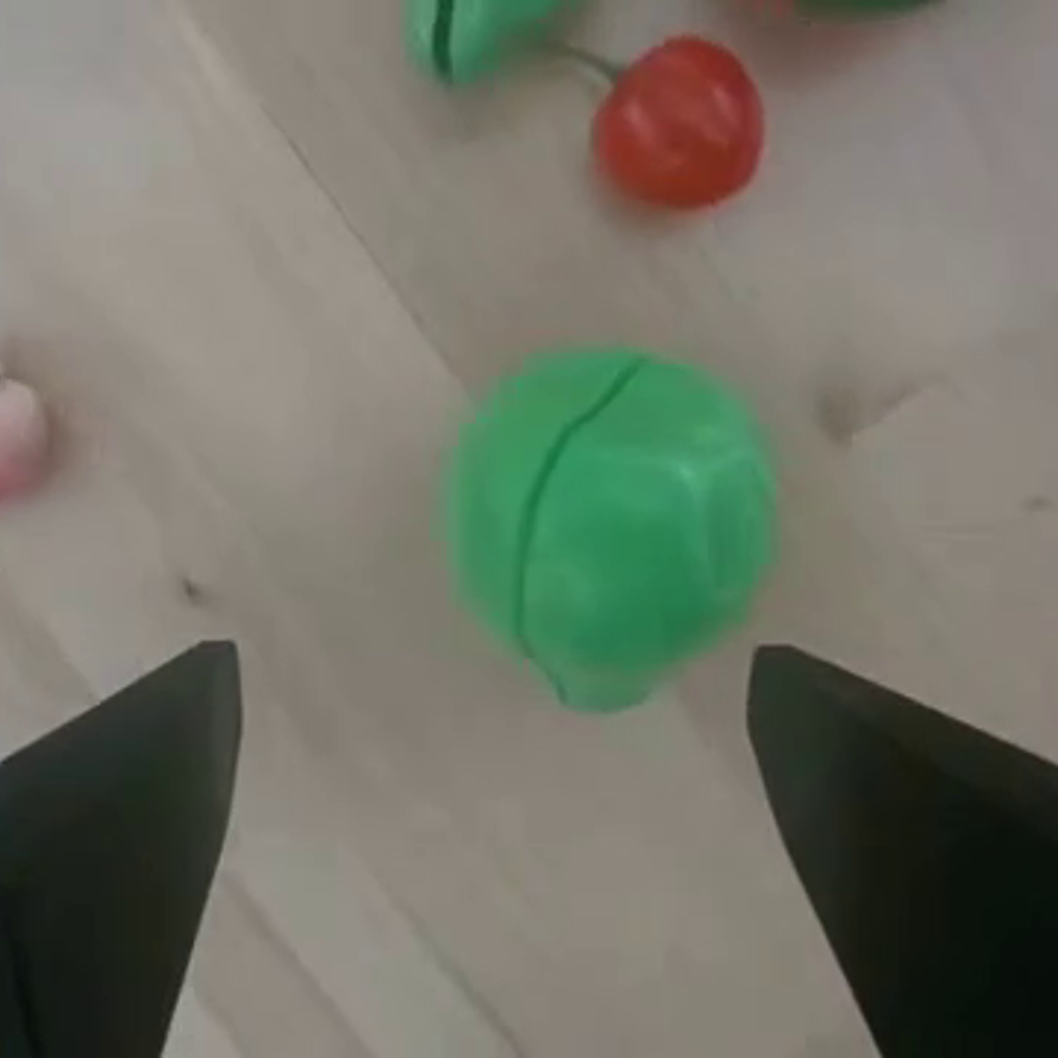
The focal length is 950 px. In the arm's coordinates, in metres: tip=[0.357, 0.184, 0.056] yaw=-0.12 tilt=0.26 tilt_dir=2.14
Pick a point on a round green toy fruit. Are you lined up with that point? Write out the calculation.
Round green toy fruit: at (609, 471)
Going straight down, the gripper lands at: (532, 623)
Offset right in the picture ≈ 0.010 m
Offset up in the picture ≈ 0.022 m
Picture right, in the arm's axes = (cos(yaw), sin(yaw)) = (cos(-0.12), sin(-0.12)) = (0.993, -0.120)
Picture up, in the arm's axes = (-sin(yaw), cos(yaw)) = (0.120, 0.993)
Move = offset right · picture right + offset up · picture up = 0.010 · (0.993, -0.120) + 0.022 · (0.120, 0.993) = (0.013, 0.021) m
Target = tip + move = (0.357, 0.184) + (0.013, 0.021) = (0.370, 0.205) m
Distance to move = √(0.013² + 0.021²) = 0.025 m
Lined up (within 0.02 m)? 0.025 ≥ 0.02, so no
